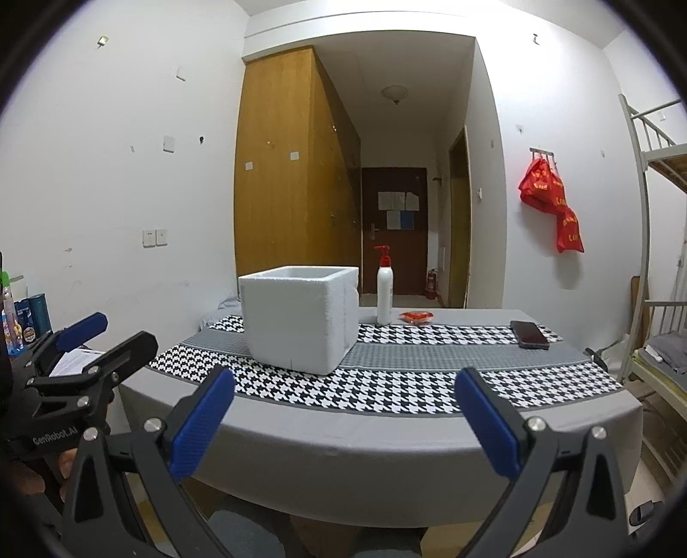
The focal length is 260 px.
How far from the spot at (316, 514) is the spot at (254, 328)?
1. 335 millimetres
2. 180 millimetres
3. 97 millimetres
1
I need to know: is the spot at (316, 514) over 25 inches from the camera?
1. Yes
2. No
2
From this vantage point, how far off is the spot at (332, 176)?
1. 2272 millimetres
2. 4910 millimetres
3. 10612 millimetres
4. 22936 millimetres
1
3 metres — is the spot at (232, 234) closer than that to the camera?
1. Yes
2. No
1
